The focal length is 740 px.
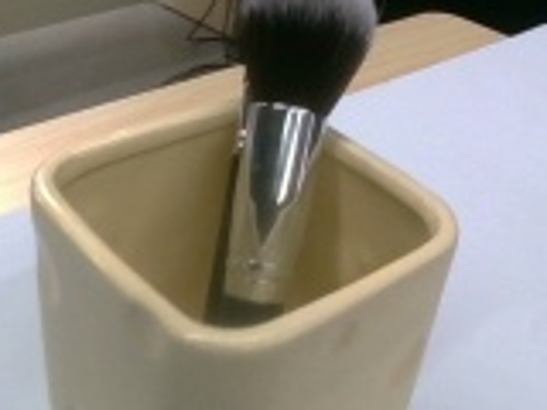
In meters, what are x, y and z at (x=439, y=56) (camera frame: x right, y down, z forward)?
(0.127, -0.115, 0.583)

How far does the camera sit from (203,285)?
0.237 metres

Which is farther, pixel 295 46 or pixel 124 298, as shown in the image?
pixel 295 46

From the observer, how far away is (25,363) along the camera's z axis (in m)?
0.262

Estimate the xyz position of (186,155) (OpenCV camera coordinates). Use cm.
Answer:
(-2.4, -1.4, 20.4)

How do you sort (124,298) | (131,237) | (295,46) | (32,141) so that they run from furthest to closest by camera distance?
(32,141), (131,237), (295,46), (124,298)

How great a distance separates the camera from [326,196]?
0.207 meters

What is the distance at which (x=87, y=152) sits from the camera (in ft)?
0.592

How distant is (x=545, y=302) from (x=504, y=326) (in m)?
0.028

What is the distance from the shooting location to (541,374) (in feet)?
0.948

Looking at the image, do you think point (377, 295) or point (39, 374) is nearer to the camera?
point (377, 295)

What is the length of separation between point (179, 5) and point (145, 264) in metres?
1.905

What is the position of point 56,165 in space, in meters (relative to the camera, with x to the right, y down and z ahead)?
(-0.052, -0.009, 0.173)

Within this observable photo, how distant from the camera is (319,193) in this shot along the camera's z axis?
20.8cm

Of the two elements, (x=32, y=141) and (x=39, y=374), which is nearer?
(x=39, y=374)

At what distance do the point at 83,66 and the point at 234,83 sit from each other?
1417mm

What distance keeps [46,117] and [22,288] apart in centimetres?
146.7

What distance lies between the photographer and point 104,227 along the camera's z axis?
0.197 metres

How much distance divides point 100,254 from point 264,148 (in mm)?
56

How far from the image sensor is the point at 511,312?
0.315 metres

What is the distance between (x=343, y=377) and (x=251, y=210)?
52mm

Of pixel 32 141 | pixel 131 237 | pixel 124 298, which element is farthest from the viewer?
pixel 32 141

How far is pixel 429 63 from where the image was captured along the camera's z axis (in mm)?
573
